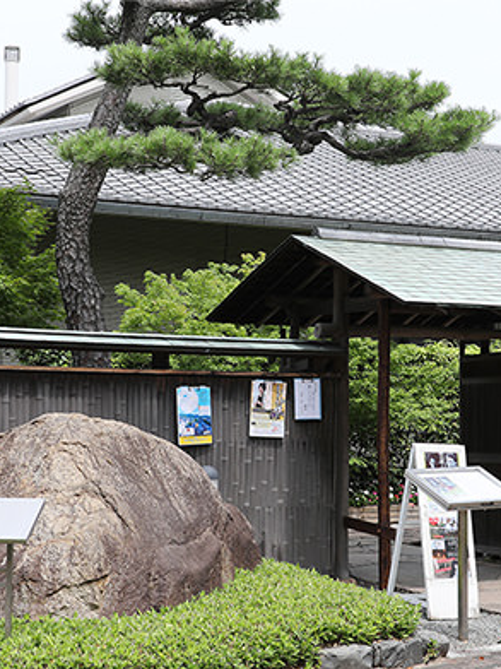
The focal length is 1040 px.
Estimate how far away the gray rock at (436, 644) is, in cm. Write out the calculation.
Edges: (421, 629), (447, 655)
Physical size ≈ 26.7 cm
Apparent size = √((447 − 421)² + (655 − 629)²) = 37 px
Depth = focal length × physical size / apparent size = 1040 × 26.7 / 37 = 750.5 cm
